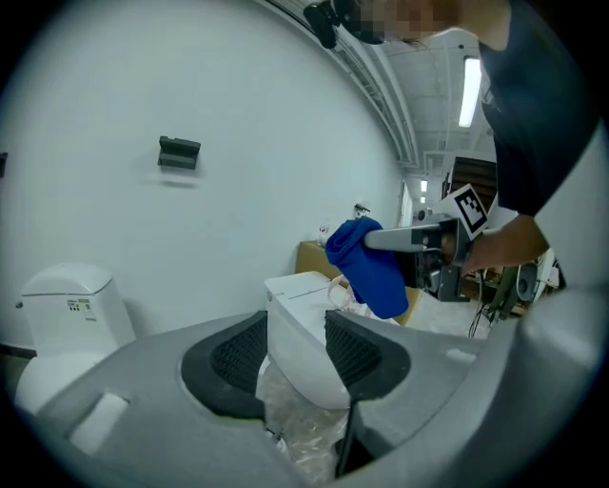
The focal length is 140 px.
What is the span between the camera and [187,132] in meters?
0.45

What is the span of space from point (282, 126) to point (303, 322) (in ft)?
3.51

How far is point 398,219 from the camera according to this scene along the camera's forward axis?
3.46 meters

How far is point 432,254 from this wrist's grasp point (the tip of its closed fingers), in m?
0.19

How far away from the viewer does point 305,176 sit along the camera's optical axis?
3.254 feet

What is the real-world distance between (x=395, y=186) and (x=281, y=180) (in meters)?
3.15

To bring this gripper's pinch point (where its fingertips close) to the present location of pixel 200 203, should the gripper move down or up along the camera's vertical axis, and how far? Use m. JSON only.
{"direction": "up", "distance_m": 0.232}

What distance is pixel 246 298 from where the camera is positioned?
868mm

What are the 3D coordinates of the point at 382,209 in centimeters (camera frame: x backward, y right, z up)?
(-235.5, 146.8, 58.5)

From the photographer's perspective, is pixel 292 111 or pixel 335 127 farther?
pixel 335 127

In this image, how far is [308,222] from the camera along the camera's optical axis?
1113 millimetres

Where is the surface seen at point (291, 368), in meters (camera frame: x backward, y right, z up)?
(-0.554, -0.042, -0.605)

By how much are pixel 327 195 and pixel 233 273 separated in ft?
3.14

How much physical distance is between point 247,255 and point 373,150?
213.6 cm

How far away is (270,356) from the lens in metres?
0.73

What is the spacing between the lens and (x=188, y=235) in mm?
576

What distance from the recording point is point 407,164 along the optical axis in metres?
2.62

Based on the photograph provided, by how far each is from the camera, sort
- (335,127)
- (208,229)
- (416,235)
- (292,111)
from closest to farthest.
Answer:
(416,235), (208,229), (292,111), (335,127)

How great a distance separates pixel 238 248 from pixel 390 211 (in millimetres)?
3195

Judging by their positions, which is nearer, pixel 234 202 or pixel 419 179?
pixel 234 202

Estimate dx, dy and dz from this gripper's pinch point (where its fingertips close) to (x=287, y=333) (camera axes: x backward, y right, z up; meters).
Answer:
(-0.441, -0.062, -0.337)

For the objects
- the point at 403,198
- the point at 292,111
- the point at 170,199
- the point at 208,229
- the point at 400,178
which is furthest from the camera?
the point at 403,198

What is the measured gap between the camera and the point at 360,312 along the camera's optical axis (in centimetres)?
54.8

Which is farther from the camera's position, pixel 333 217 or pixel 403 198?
pixel 403 198

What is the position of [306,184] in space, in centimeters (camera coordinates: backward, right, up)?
(-101.2, 4.6, 42.0)

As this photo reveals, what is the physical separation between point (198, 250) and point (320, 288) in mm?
648

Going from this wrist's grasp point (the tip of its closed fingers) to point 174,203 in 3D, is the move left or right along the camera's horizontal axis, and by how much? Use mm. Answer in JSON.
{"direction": "left", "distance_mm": 562}
